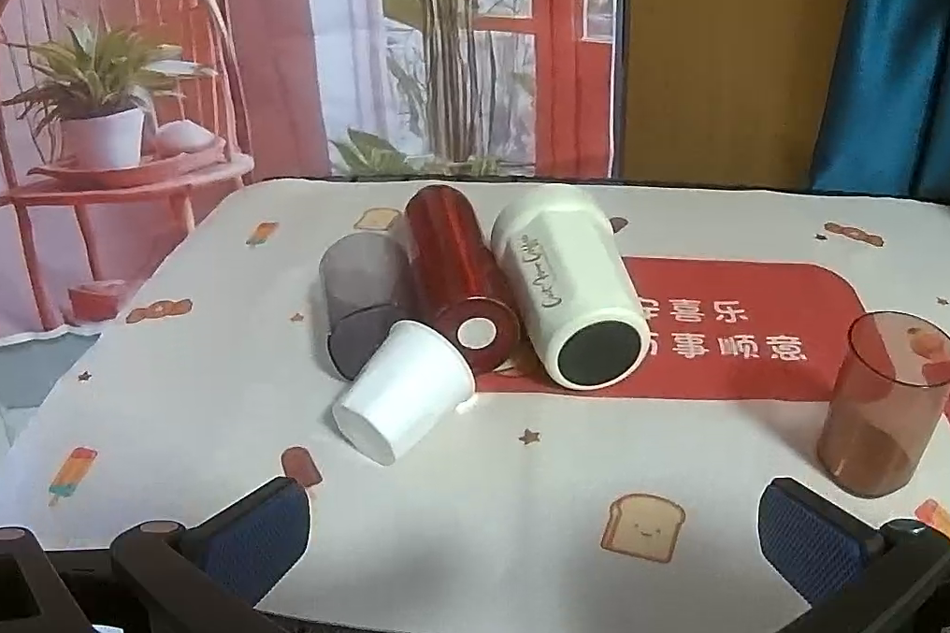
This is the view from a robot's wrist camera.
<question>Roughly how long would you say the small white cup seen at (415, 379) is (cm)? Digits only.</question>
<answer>8.3</answer>
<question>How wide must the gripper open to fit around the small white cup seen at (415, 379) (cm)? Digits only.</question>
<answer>5.4</answer>
